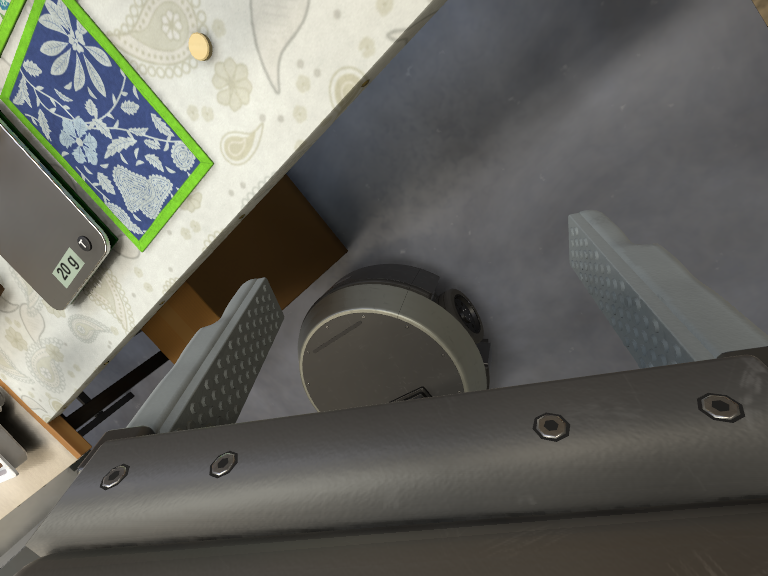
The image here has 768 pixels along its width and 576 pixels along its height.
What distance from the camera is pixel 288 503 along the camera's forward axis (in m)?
0.056

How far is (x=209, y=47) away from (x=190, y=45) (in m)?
0.018

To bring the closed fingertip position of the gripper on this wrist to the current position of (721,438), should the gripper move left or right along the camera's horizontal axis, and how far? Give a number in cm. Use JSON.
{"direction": "right", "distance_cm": 3.0}

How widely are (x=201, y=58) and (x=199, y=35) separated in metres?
0.016

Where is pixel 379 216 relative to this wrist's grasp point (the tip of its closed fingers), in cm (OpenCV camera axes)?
(-2.4, -19.8, 101.1)

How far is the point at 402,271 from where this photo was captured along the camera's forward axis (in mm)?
1101

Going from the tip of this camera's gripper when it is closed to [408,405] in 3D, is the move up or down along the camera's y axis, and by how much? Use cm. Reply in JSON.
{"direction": "down", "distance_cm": 2.6}

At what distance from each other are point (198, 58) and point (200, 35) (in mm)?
17

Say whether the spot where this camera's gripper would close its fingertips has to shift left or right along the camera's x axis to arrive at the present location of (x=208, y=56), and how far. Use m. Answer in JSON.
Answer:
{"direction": "left", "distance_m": 0.157}

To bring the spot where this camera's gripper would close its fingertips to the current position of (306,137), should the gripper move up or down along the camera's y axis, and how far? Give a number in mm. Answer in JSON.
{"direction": "up", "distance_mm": 122}

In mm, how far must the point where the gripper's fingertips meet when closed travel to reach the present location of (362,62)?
230

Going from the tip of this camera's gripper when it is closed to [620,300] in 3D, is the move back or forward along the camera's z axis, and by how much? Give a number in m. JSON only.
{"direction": "back", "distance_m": 0.049}

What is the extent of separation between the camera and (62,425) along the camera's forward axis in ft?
2.352

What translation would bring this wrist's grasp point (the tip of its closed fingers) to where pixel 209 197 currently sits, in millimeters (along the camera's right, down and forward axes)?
(-184, -83, 251)

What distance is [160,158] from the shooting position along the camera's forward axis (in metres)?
0.398

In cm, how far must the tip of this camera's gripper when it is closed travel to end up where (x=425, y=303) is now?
85.9

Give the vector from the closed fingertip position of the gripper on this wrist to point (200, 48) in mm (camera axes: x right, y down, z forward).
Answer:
(-163, -192, 185)

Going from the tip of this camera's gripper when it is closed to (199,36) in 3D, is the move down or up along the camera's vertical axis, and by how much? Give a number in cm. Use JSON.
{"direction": "up", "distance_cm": 19.9}

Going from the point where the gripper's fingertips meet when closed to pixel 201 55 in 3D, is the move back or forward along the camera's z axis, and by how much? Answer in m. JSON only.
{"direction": "forward", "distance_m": 0.187}

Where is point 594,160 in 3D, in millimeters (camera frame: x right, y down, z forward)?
(489, -296, 945)
